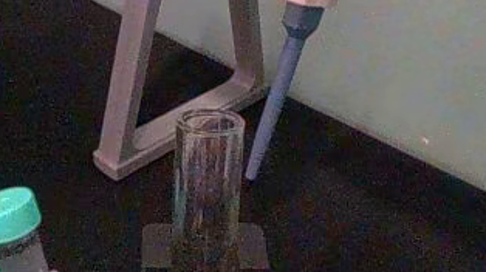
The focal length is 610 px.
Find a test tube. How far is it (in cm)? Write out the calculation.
Position in the image: (214, 269)
Opposite edges: (171, 236), (236, 239)
Size in pixels = sqrt((236 - 171)^2 + (239 - 236)^2) = 65 px
Physical size: about 1.5 cm
Distance from the camera = focal length * physical size / size in pixels = 610 * 1.5 / 65 = 14.1 cm
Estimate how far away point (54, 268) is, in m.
0.350
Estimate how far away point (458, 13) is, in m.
0.392
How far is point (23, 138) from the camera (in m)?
0.461
